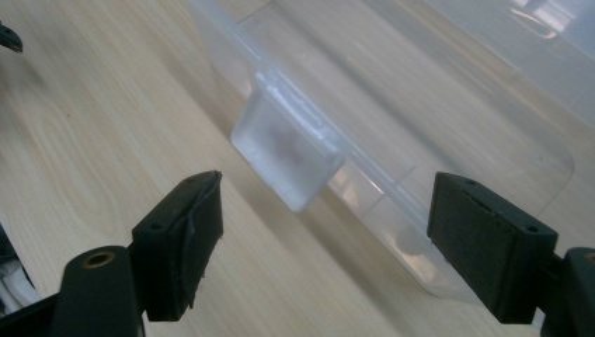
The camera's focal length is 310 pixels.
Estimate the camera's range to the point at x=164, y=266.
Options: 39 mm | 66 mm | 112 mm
66 mm
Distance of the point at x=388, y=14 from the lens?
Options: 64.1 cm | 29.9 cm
29.9 cm
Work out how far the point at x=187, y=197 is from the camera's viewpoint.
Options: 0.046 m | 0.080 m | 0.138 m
0.080 m
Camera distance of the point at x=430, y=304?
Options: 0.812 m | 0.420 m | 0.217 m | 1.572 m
0.217 m
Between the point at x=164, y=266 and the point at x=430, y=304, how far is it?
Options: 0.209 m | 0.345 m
0.209 m
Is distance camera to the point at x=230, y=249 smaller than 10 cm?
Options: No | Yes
No
